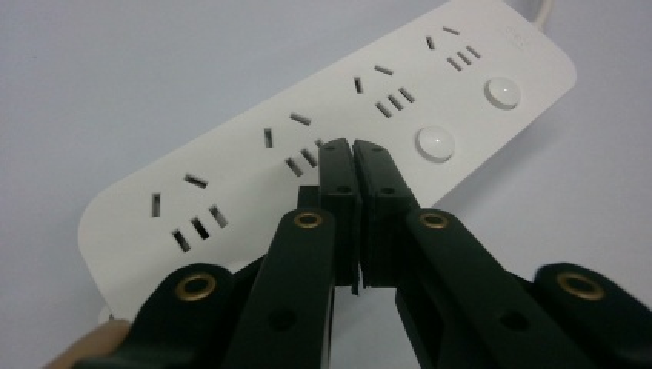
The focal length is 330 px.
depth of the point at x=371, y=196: 8.1 centimetres
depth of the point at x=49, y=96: 15.2 centimetres
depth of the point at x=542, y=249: 14.8 centimetres
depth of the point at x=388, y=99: 14.0 centimetres
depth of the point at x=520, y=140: 17.2 centimetres
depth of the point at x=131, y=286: 9.4 centimetres
